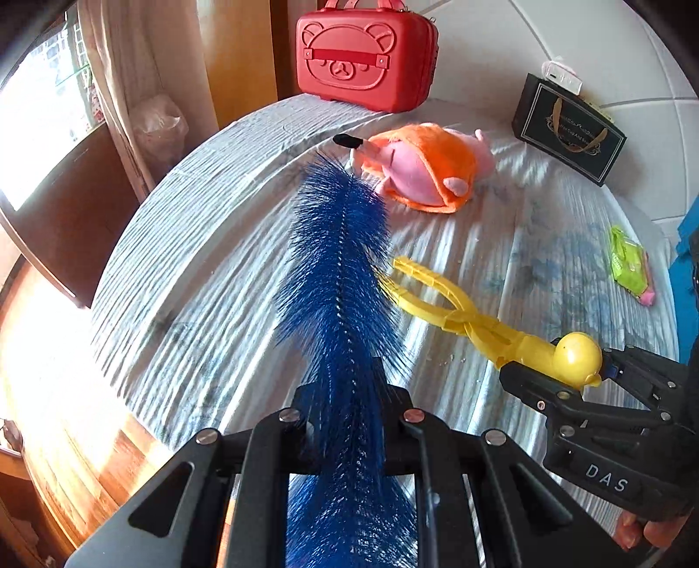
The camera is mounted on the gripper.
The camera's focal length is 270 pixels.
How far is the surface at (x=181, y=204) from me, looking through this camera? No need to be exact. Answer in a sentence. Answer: Relative to the camera, the surface at (x=181, y=204) sits at a depth of 30 cm.
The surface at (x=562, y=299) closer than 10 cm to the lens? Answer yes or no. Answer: No.
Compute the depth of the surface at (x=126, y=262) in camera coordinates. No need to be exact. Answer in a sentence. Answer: Measured from the camera, the surface at (x=126, y=262) is 25 cm away.
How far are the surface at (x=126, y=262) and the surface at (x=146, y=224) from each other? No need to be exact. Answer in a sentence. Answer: The vector from the surface at (x=126, y=262) to the surface at (x=146, y=224) has a length of 6 cm.
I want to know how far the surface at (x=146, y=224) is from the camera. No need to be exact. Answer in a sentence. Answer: Measured from the camera, the surface at (x=146, y=224) is 28 cm away.
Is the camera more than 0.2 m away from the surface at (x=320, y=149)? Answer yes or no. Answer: Yes.
